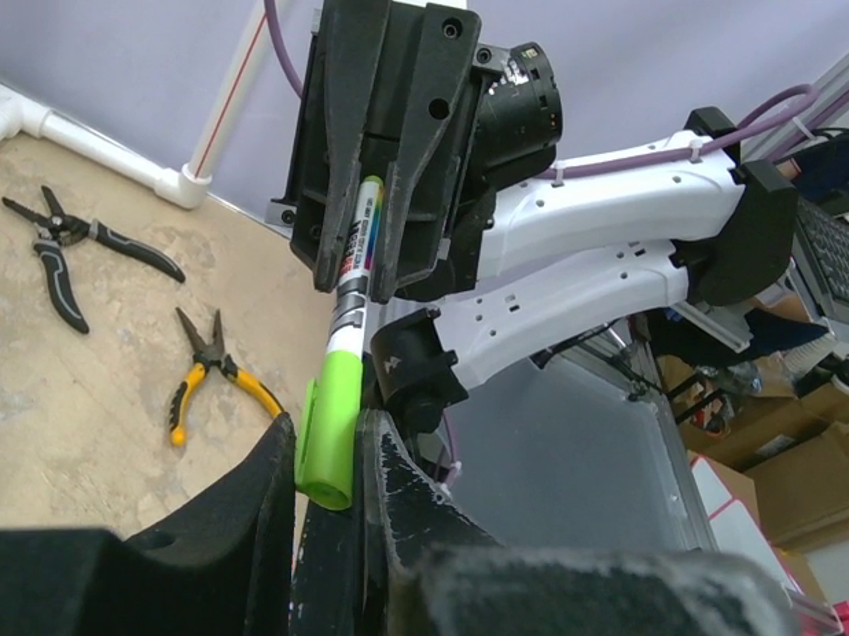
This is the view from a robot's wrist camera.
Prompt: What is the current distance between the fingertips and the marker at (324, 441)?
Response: 0.018 m

